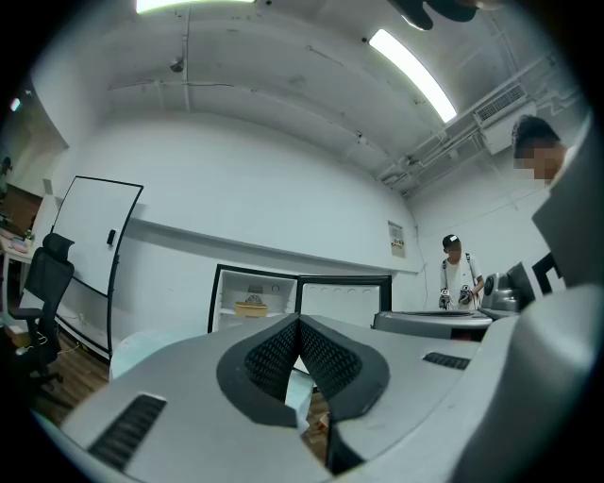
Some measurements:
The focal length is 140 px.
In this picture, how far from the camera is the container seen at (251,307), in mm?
624

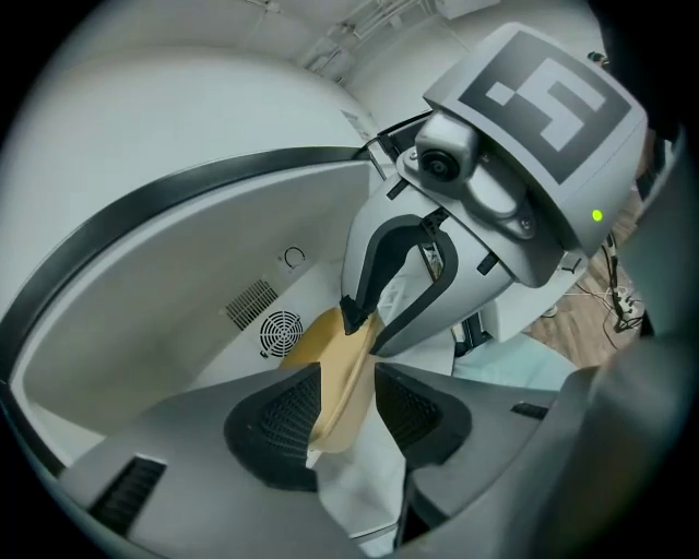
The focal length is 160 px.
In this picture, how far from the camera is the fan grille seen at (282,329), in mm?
269

